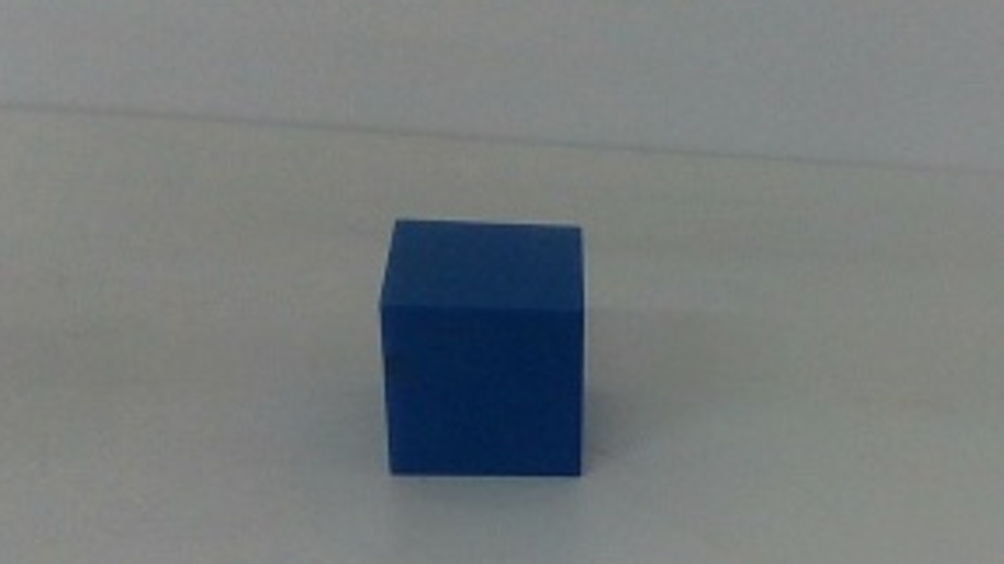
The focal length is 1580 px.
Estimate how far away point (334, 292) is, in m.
0.52
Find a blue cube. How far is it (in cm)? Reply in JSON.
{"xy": [488, 278], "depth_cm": 42.1}
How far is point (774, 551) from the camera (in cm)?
41.2
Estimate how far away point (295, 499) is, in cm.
41.4
